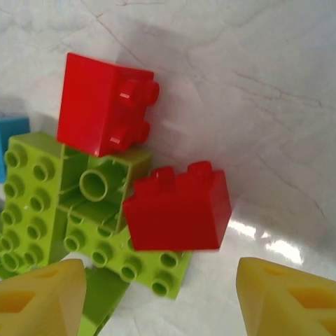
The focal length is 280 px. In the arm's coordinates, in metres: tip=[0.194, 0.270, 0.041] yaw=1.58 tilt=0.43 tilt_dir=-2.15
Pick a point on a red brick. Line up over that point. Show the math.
Red brick: at (176, 211)
Spot straight below the gripper: (186, 229)
Error right in the image: about 0.004 m
Error up in the image: about 0.021 m
Image right, in the arm's axes = (cos(yaw), sin(yaw)) = (cos(1.58), sin(1.58)) = (-0.009, 1.000)
Image up, in the arm's axes = (-sin(yaw), cos(yaw)) = (-1.000, -0.009)
Move = error right * image right + error up * image up = 0.004 * (-0.009, 1.000) + 0.021 * (-1.000, -0.009) = (-0.021, 0.004) m
New position = tip + move = (0.194, 0.270) + (-0.021, 0.004) = (0.173, 0.274) m
Length of the move = sqrt((-0.021)^2 + 0.004^2) = 0.021 m
Lined up before moving (within 0.02 m)? 0.021 >= 0.02, so no
